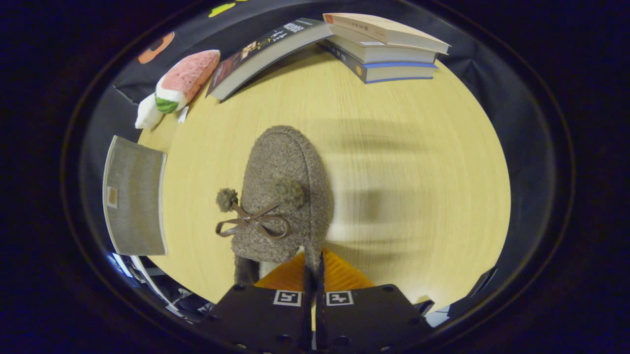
<question>Compared with the pale wood-grain table located at <418, 162>, is the surface at <403, 84> closer to the camera?</question>
<answer>no</answer>
<question>In this picture, how far from the camera is the surface at <257, 289>? Use centimeters.</question>
<answer>6.2</answer>
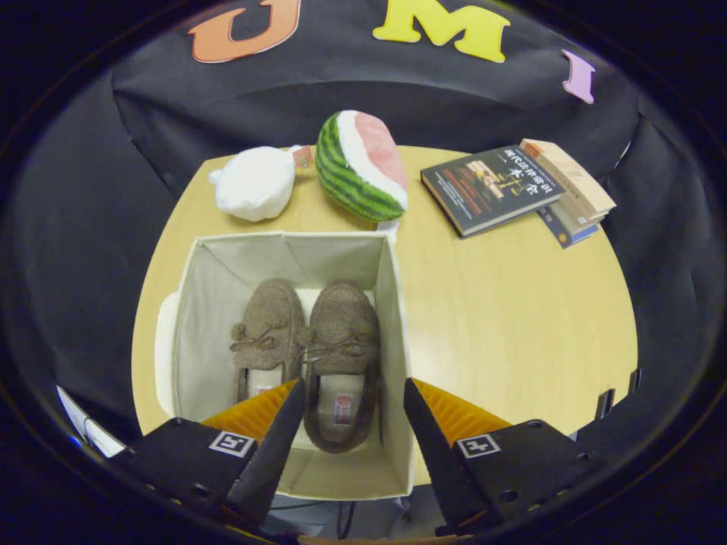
<question>Compared with the open cream fabric storage box located at <207, 318>, is the surface at <286, 200> closer to the camera?</question>
<answer>no</answer>
<question>In this picture, how far from the camera is the round wooden table located at <510, 318>? Use centimeters.</question>
<answer>34.4</answer>
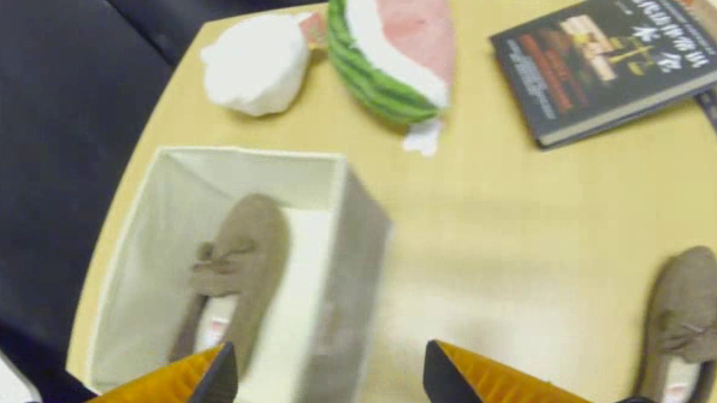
<question>Compared with the pale fabric storage box located at <330, 267>, is the tabletop located at <522, 243> closer to the camera?</question>
<answer>no</answer>
<question>In this picture, how far from the camera is the surface at <436, 193>? Use centimeters.</question>
<answer>41.7</answer>
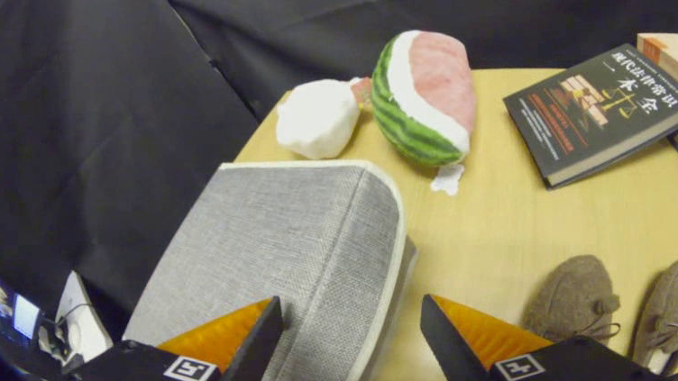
<question>Compared with the surface at <155, 185>, is the round pale wooden bench located at <493, 229> closer to the camera?</question>
<answer>yes</answer>
<question>In this picture, how far from the camera is the plush watermelon slice located at <424, 98>? Use centimeters.</question>
<answer>33.3</answer>
